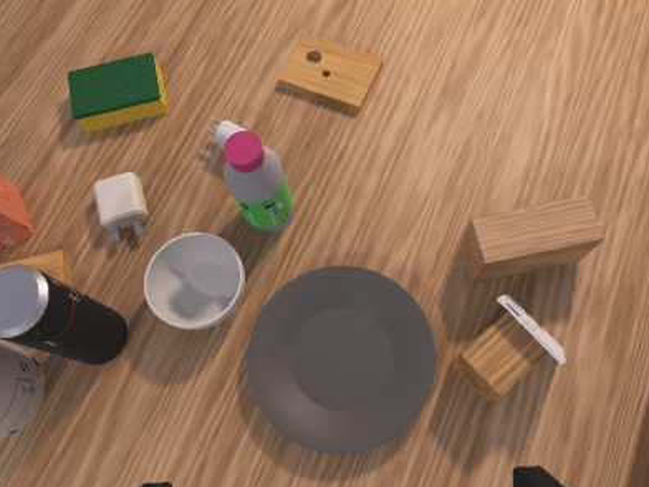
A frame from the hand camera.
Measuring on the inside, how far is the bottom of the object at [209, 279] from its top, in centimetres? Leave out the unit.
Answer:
3.4
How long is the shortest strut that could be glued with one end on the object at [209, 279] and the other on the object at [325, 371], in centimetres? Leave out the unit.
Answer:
2.1
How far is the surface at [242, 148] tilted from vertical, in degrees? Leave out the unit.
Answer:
90
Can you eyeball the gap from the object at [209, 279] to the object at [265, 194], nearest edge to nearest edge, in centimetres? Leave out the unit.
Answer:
3.1
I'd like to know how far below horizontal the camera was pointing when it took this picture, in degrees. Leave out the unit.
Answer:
68
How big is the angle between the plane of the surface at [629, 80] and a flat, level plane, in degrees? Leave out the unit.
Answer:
0
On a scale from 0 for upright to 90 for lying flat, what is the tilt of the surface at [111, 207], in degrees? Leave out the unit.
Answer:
89
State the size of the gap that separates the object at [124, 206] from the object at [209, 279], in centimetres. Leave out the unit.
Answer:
4.5
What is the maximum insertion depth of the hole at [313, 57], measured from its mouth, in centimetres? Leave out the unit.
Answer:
0.9
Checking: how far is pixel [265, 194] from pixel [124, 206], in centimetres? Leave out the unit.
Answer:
15.8
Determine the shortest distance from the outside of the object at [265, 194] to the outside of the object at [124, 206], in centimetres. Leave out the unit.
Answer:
9.4
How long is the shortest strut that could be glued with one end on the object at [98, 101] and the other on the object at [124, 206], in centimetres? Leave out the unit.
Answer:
7.2
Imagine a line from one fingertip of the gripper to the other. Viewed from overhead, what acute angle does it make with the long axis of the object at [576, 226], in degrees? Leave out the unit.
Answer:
9
